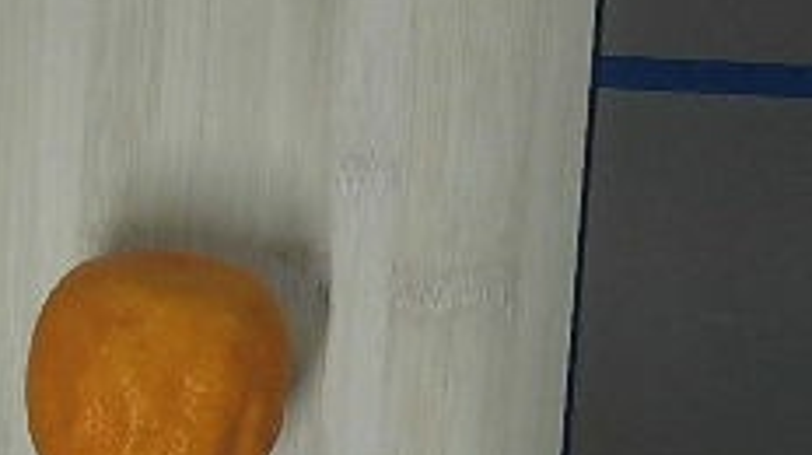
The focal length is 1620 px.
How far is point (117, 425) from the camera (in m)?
0.436
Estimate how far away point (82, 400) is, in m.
0.438
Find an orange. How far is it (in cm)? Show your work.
Pixel: (159, 379)
Endpoints: (30, 343), (289, 417)
Size in the image = √((289 − 30)² + (417 − 343)²) = 269 px
True size ≈ 7.5 cm
Depth = focal length × true size / size in the image = 1620 × 7.5 / 269 = 45.2 cm
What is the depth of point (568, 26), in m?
0.479
